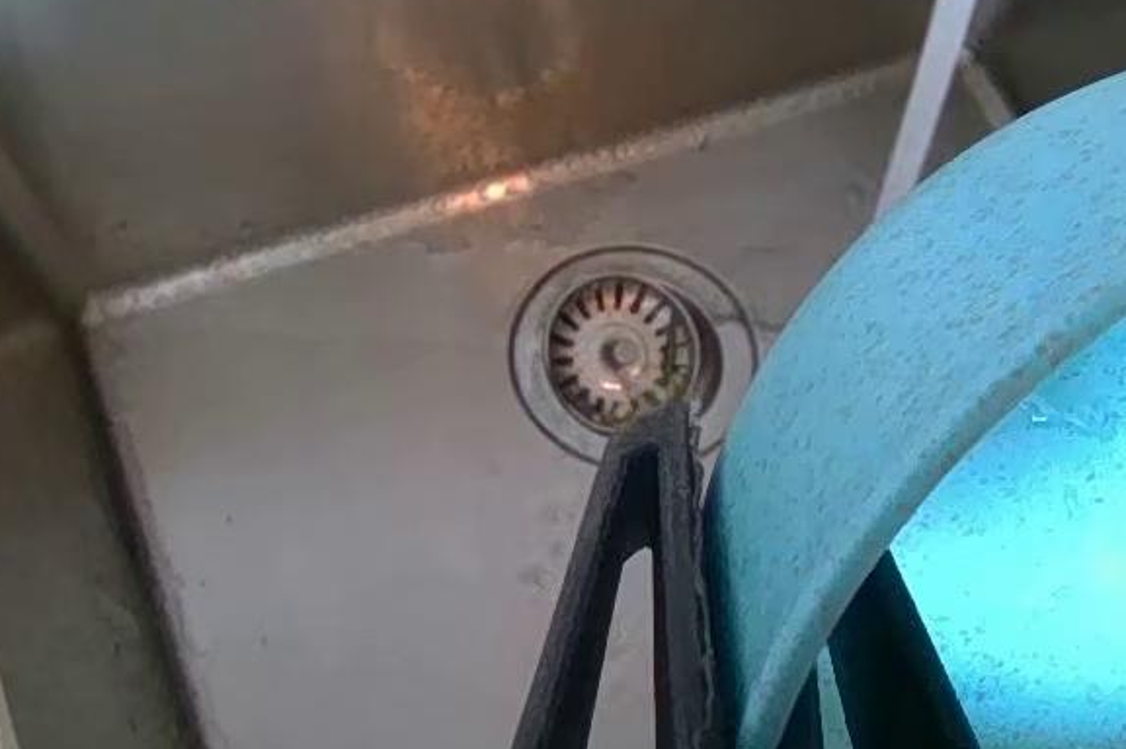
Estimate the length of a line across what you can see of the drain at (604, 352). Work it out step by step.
Actual size ≈ 11.5 cm
Edges: (512, 362), (753, 337)
Size in pixels = √((753 - 512)² + (362 - 337)²) = 242 px
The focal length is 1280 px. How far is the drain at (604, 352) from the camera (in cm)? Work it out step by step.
Distance = focal length × actual size / size in pixels = 1280 × 11.5 / 242 = 60.8 cm
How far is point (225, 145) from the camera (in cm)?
53.0
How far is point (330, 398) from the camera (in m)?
0.581
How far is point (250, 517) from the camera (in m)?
0.558
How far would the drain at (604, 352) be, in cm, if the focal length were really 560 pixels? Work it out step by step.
Distance = focal length × actual size / size in pixels = 560 × 11.5 / 242 = 26.6 cm
